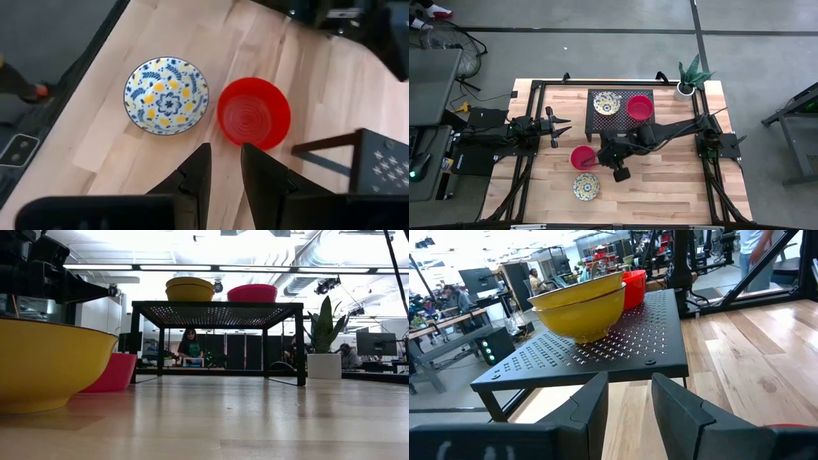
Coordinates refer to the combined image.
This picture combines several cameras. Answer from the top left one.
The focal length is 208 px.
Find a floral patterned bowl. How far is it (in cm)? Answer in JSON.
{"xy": [166, 95], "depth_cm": 34.6}
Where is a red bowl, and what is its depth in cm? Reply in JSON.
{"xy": [253, 113], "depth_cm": 36.4}
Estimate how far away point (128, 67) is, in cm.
36.7
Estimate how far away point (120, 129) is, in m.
0.334
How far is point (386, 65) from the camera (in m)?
0.225
